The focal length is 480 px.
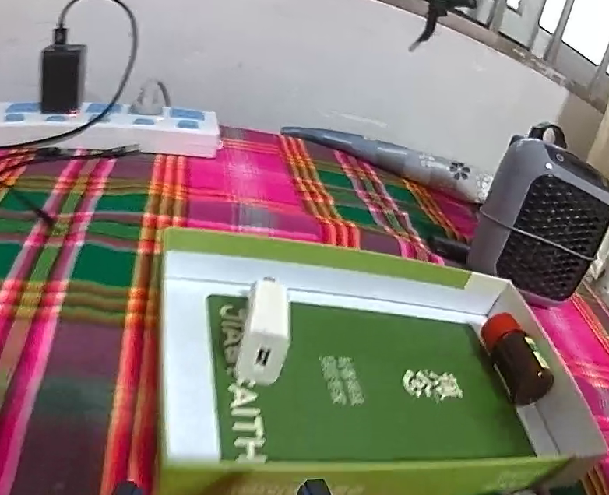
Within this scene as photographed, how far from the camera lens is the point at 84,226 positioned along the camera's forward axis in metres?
0.29

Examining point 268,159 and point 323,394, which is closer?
point 323,394

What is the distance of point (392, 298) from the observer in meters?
0.31

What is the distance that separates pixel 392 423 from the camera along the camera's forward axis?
227 mm

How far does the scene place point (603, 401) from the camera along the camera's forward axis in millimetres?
312

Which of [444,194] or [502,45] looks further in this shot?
[502,45]

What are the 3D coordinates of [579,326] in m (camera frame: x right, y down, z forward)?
(0.265, 0.057, 0.403)

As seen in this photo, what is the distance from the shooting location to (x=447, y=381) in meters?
0.27

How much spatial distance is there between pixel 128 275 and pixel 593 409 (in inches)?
13.22

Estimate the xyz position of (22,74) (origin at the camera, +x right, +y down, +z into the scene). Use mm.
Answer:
(-343, -250, 522)

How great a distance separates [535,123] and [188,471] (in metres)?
0.83

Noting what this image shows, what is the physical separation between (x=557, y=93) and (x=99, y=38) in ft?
2.39

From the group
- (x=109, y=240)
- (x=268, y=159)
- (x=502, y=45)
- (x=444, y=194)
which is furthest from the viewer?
(x=502, y=45)

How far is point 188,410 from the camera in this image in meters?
0.20

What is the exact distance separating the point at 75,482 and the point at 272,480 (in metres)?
0.08

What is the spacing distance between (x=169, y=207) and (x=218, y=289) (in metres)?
0.09

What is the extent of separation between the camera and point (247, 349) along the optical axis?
8.24 inches

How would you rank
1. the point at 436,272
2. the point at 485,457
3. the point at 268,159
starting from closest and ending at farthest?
the point at 485,457 < the point at 436,272 < the point at 268,159

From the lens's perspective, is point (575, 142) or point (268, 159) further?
point (575, 142)

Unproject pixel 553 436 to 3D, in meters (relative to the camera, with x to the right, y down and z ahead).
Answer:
(0.161, 0.105, 0.256)

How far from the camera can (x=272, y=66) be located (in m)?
0.62

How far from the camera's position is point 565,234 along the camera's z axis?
351 mm

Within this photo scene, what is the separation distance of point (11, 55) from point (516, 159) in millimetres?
574
